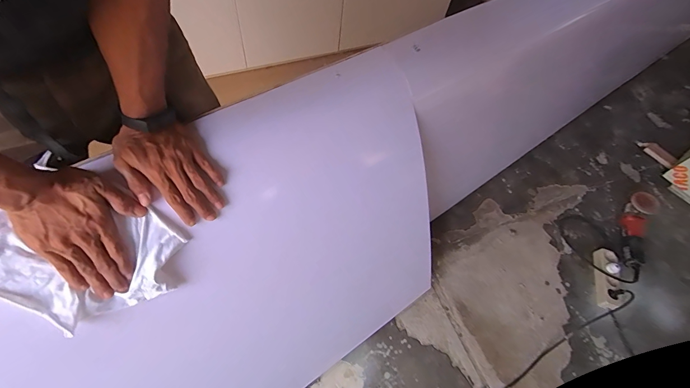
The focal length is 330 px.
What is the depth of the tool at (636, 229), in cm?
122.7
